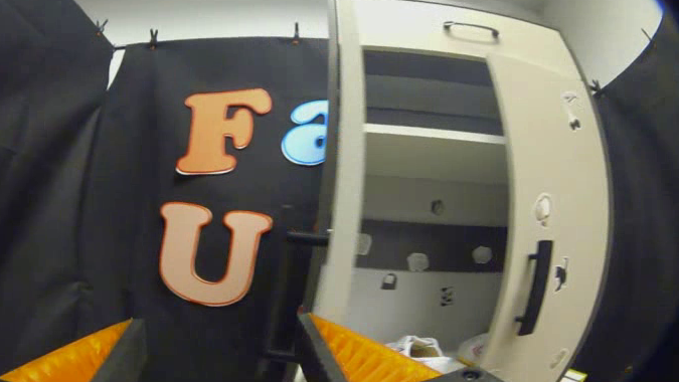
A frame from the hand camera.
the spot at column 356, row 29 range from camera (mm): 253
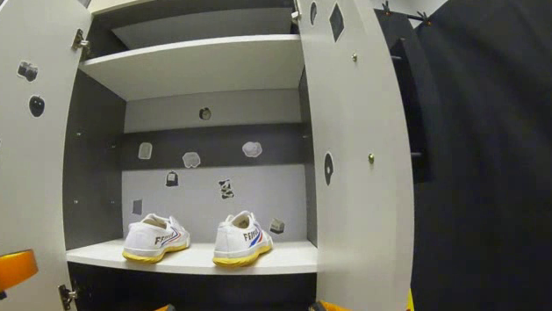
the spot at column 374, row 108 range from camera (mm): 209
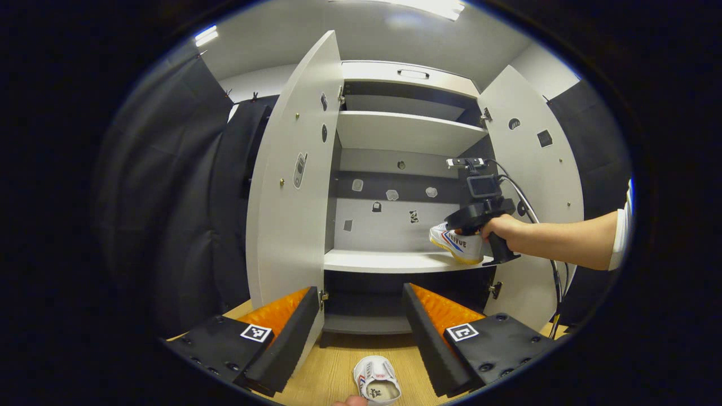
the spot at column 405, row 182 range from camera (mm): 648
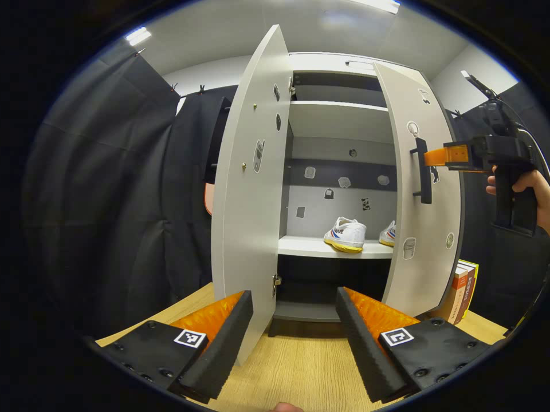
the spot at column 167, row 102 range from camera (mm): 860
